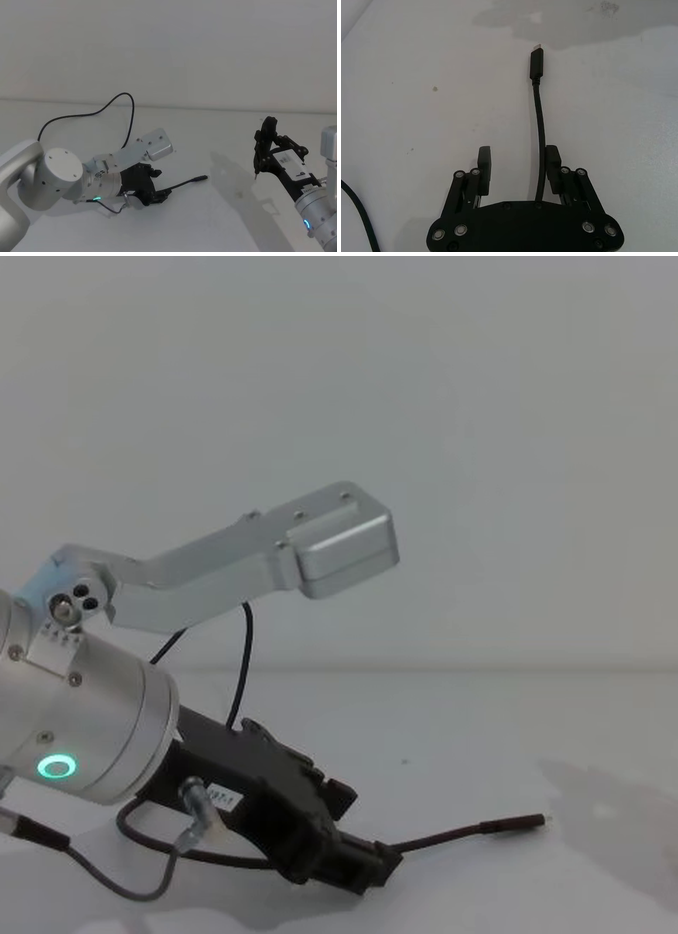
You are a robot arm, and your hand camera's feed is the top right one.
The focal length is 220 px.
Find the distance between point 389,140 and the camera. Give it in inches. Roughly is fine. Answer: 8
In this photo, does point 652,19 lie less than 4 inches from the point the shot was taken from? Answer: no
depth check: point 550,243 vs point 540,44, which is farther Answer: point 540,44
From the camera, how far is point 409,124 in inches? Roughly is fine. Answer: 8
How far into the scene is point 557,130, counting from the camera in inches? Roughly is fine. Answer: 7
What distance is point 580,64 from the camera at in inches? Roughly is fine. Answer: 8
